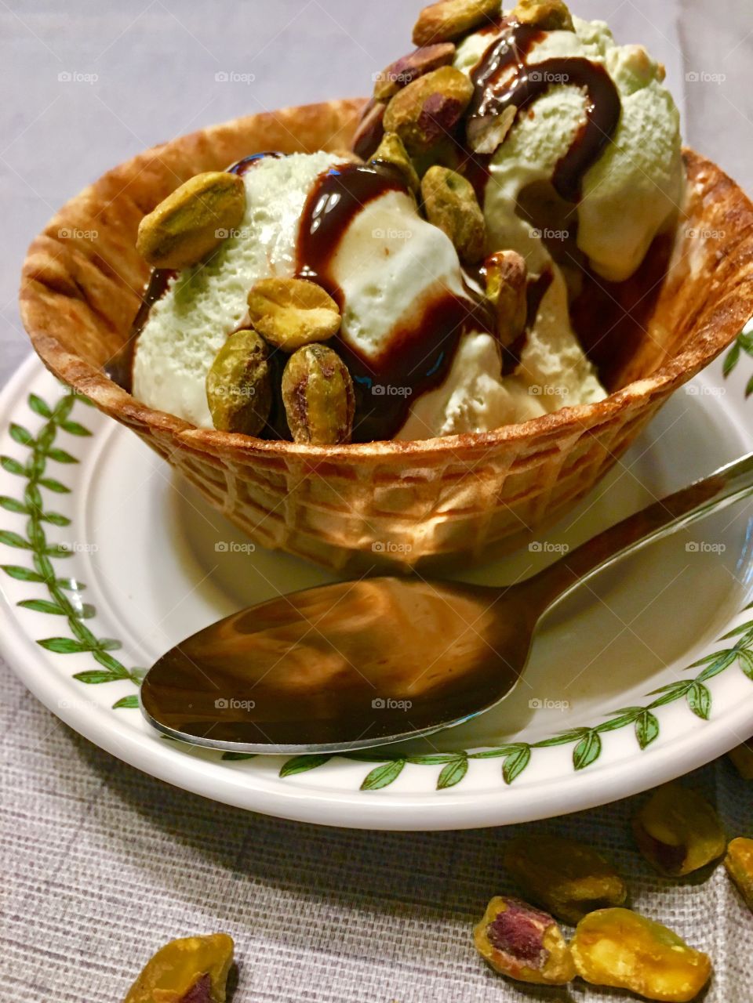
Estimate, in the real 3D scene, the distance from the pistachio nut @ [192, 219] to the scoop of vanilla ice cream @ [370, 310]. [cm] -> My estimate is 3 cm.
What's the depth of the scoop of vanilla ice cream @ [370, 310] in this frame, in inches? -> Maybe 7 in.
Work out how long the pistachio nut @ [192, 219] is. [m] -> Approximately 0.02 m.
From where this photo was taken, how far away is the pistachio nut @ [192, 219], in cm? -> Maybe 19 cm.
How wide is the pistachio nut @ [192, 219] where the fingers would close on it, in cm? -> 1 cm wide.
